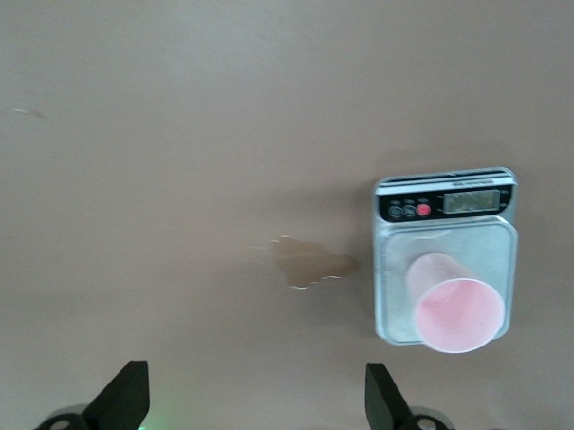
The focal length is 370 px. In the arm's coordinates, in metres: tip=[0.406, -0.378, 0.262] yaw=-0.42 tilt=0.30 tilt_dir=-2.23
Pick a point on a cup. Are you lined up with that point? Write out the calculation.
Cup: pixel (470, 317)
Where the gripper would land: (289, 198)
Error right in the picture: about 0.179 m
Error up in the picture: about -0.091 m
Picture right, in the arm's axes = (cos(yaw), sin(yaw)) = (cos(-0.42), sin(-0.42)) = (0.913, -0.408)
Picture up, in the arm's axes = (-sin(yaw), cos(yaw)) = (0.408, 0.913)
Move = error right * picture right + error up * picture up = 0.179 * (0.913, -0.408) + (-0.091) * (0.408, 0.913) = (0.126, -0.156) m
Target = tip + move = (0.406, -0.378) + (0.126, -0.156) = (0.532, -0.534) m
Length of the move = sqrt(0.126^2 + (-0.156)^2) = 0.201 m
Lined up (within 0.02 m)? 0.201 >= 0.02, so no
